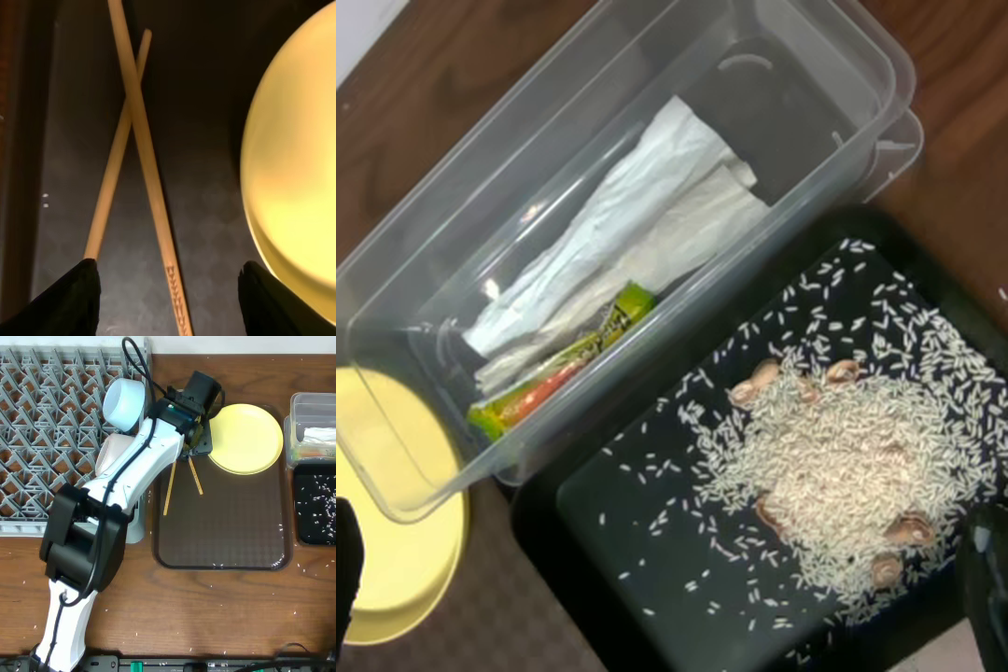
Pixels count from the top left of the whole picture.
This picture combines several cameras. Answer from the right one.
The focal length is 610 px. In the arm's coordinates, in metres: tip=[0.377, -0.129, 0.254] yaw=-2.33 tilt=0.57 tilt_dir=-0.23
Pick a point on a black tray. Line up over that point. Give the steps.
Black tray: at (622, 544)
Where the gripper would land: (796, 422)
Offset right in the picture ≈ -0.104 m
Offset up in the picture ≈ -0.077 m
Picture right, in the arm's axes = (cos(yaw), sin(yaw)) = (cos(-2.33), sin(-2.33)) = (-0.688, -0.725)
Picture up, in the arm's axes = (-sin(yaw), cos(yaw)) = (0.725, -0.688)
Move = offset right · picture right + offset up · picture up = -0.104 · (-0.688, -0.725) + (-0.077) · (0.725, -0.688) = (0.016, 0.128) m
Target = tip + move = (0.377, -0.129) + (0.016, 0.128) = (0.393, -0.001) m
Distance to move = √(0.016² + 0.128²) = 0.129 m
Lined up to begin with (within 0.02 m)? 0.129 ≥ 0.02, so no
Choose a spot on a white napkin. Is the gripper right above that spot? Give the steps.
White napkin: at (622, 215)
Where the gripper would land: (796, 422)
Offset right in the picture ≈ -0.098 m
Offset up in the picture ≈ 0.121 m
Picture right, in the arm's axes = (cos(yaw), sin(yaw)) = (cos(-2.33), sin(-2.33)) = (-0.688, -0.725)
Picture up, in the arm's axes = (-sin(yaw), cos(yaw)) = (0.725, -0.688)
Move = offset right · picture right + offset up · picture up = -0.098 · (-0.688, -0.725) + 0.121 · (0.725, -0.688) = (0.155, -0.012) m
Target = tip + move = (0.377, -0.129) + (0.155, -0.012) = (0.532, -0.141) m
Distance to move = √(0.155² + (-0.012)²) = 0.155 m
Lined up (within 0.02 m)? 0.155 ≥ 0.02, so no
